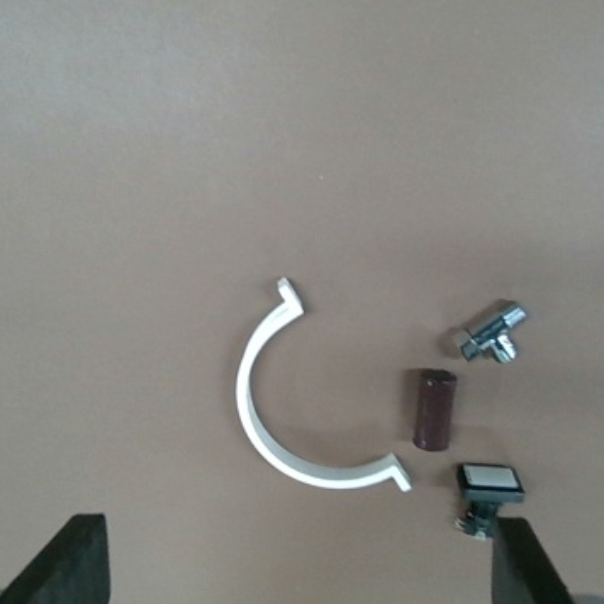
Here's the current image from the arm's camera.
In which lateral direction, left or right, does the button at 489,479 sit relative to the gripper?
right
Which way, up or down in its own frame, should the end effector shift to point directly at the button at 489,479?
Down.
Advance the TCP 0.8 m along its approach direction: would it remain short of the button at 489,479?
No.
